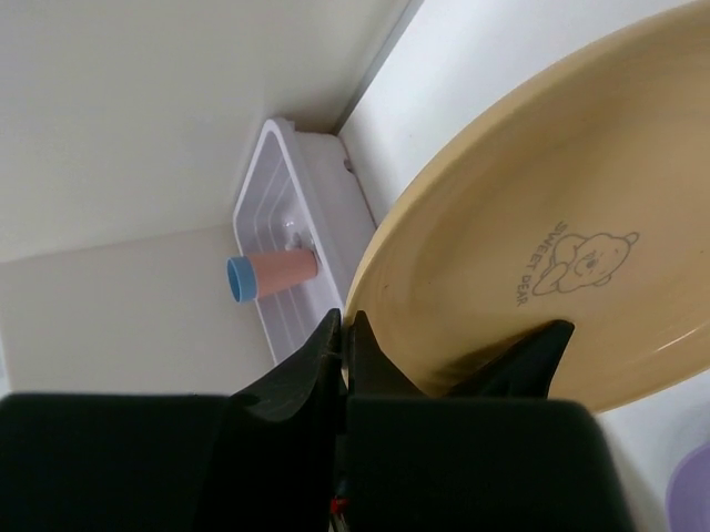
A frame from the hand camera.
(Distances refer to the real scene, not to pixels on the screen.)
### Report the point-to-point distance between point (183, 319) and point (619, 225).
86.4 cm

### Point to any cups.
(271, 275)

### please estimate depth for point (273, 234)
93.8 cm

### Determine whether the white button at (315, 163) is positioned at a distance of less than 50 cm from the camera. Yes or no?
This image doesn't seem to have a white button in it.

